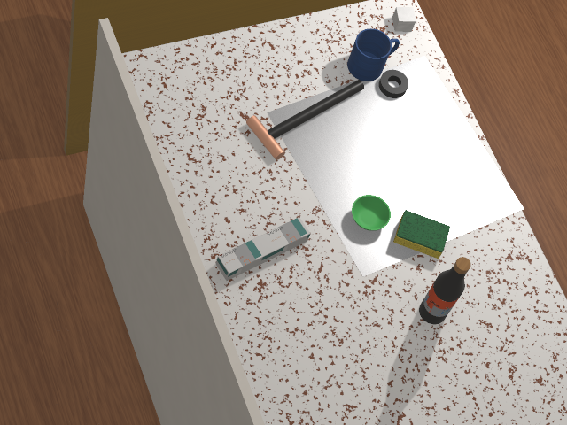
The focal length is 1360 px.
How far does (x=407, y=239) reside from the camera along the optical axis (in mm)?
2906

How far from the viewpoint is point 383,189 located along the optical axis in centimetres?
299.6

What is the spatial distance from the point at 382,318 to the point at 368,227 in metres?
0.210

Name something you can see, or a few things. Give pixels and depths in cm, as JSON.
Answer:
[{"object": "mug", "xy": [370, 54], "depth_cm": 316.0}, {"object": "bottle", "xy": [445, 292], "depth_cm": 273.5}]

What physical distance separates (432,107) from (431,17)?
3.593 feet

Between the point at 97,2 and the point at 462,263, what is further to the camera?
the point at 97,2

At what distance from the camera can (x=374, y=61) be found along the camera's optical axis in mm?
3057

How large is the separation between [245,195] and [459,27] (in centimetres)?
147.1

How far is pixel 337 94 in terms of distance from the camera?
3065 millimetres

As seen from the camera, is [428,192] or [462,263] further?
[428,192]

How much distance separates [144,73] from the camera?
3.035 metres

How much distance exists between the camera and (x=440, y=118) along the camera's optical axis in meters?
3.113

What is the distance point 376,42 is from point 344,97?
16.1 cm

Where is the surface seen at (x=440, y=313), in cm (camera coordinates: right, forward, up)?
(32.6, 281.2, -21.0)

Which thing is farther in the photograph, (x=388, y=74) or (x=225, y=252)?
(x=388, y=74)

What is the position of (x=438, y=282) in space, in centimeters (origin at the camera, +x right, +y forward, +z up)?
(31.4, 274.2, -14.1)

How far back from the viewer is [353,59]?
3089 mm

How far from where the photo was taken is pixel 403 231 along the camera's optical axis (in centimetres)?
291.2
